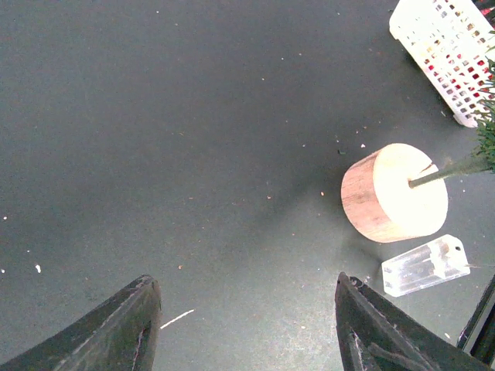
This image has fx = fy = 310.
Question: How far is the basket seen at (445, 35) beyond where the jaws currently end, along the gripper axis?
Answer: Around 35.4 cm to go.

Question: Left or right of the gripper: the basket?
Answer: right

Question: Before grasping, in my camera's picture, do I need to go up or down to point straight at the basket?
Answer: Up from the camera's view.

